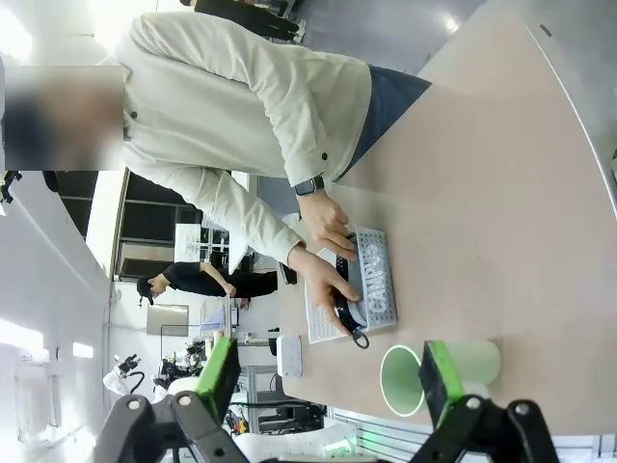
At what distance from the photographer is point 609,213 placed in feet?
0.92

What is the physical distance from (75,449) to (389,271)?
4.05 metres

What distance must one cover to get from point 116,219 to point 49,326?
300.7cm

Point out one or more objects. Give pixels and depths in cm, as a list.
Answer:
- cup (477, 362): 38.6 cm

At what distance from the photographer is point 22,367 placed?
6.525 ft

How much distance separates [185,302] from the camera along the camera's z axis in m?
5.61

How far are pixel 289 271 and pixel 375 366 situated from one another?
557 mm

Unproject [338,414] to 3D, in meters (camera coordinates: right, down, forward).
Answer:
(0.103, 0.597, 1.088)

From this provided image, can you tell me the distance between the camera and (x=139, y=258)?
5.82 m

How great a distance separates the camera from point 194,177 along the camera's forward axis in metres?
0.81

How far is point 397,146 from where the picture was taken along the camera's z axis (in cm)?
68.1

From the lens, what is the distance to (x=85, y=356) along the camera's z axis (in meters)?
3.64

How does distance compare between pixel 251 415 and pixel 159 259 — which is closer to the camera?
pixel 251 415

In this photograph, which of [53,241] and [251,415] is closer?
[251,415]

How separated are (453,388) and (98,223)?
6.21 m

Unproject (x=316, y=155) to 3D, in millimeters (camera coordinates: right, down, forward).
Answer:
(15, -157, 648)

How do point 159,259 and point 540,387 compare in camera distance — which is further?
point 159,259

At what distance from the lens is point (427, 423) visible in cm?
53.3
